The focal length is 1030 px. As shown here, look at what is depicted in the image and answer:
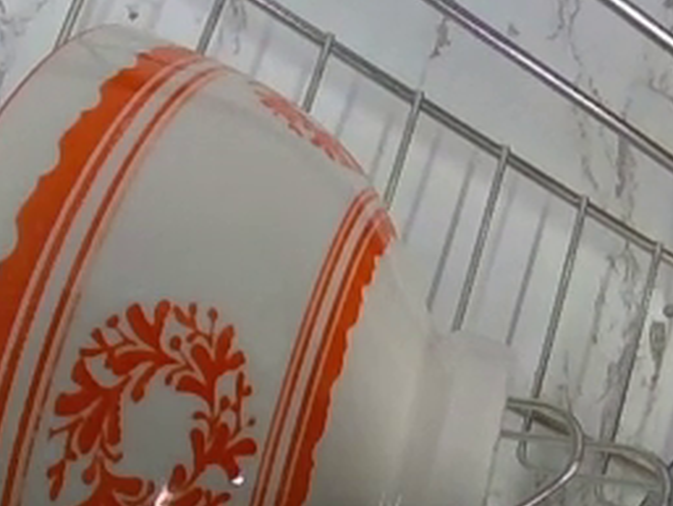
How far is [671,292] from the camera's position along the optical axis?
0.352 m

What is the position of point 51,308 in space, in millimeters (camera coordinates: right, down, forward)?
(-26, 5, 92)

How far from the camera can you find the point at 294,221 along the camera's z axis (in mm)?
110

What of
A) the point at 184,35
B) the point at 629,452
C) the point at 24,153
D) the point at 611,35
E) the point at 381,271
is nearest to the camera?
the point at 24,153

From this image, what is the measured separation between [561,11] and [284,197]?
251 millimetres

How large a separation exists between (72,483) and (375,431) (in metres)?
0.035

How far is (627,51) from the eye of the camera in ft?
1.161

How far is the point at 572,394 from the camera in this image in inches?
12.77

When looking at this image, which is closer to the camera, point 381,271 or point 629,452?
point 381,271

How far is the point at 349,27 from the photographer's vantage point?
298mm

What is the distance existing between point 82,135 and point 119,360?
0.89 inches

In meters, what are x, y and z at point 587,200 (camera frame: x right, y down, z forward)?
(0.075, -0.015, 0.330)

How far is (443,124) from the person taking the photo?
1.014 ft

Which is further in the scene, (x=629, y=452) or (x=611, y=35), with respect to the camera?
(x=611, y=35)

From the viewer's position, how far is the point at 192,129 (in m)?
0.107

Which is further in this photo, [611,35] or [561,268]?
[611,35]

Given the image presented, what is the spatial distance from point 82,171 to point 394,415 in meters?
0.043

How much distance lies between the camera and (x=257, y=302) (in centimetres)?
10.3

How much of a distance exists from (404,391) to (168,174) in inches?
1.43

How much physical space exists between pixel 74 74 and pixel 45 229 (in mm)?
20

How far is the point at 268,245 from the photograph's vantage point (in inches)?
4.18

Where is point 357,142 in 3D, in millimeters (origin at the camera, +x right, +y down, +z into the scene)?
(5, -30, 293)

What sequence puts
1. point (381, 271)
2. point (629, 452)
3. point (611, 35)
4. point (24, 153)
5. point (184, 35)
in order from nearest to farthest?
point (24, 153)
point (381, 271)
point (184, 35)
point (629, 452)
point (611, 35)
